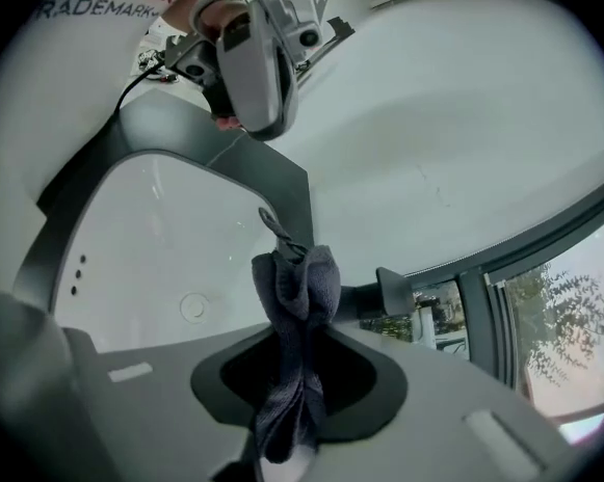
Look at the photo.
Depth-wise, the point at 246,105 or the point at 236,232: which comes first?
the point at 246,105
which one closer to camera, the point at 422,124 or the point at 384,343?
the point at 384,343
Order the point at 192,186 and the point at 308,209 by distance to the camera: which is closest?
the point at 192,186
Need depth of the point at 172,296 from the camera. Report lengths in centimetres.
15.1 cm
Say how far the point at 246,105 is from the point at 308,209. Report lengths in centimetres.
33.0 cm
